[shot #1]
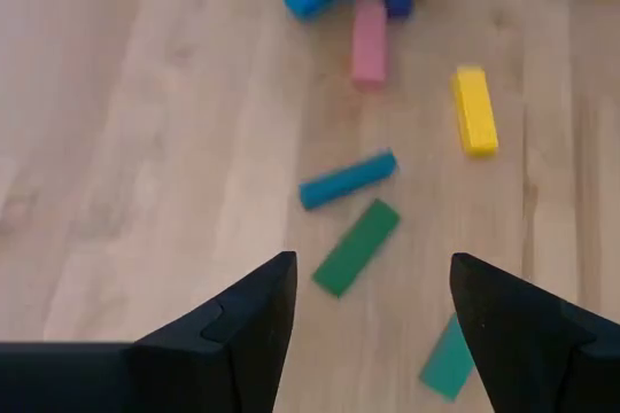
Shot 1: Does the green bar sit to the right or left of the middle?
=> right
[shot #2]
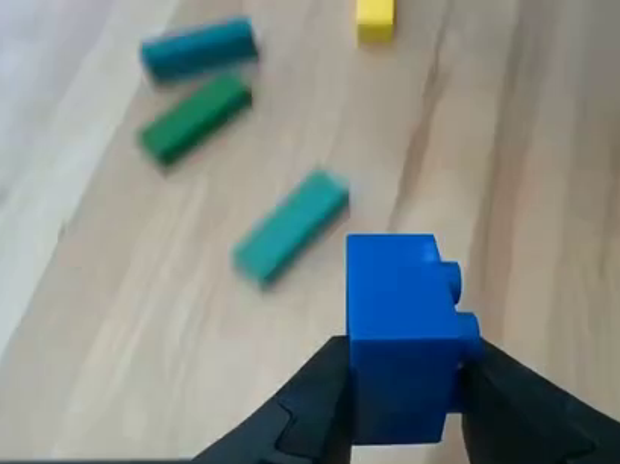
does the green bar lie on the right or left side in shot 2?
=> left
